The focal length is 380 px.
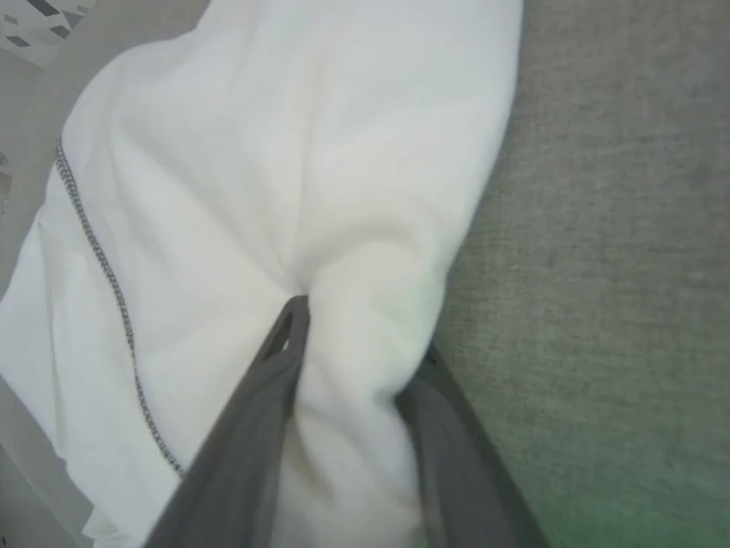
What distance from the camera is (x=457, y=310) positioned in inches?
3.60

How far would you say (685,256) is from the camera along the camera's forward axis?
71 millimetres

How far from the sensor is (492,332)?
87 mm

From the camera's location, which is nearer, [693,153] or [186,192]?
[693,153]

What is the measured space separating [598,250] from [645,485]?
45 mm

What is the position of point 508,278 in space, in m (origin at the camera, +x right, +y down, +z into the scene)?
(0.032, 0.001, 0.086)

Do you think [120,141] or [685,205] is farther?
[120,141]

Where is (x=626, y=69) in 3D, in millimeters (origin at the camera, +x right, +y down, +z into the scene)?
(54, -42, 79)

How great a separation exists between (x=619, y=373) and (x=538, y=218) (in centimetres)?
3.4

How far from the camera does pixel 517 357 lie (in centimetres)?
8.4

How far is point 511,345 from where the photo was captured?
0.085 meters

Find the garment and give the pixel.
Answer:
(266,151)

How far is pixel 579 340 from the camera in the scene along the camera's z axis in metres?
0.079

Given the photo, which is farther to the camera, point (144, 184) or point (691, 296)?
point (144, 184)

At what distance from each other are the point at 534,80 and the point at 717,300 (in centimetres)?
5.7

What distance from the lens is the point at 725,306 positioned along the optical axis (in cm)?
6.8

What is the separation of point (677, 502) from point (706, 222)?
5.1 centimetres

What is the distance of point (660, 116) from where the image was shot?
7.5cm
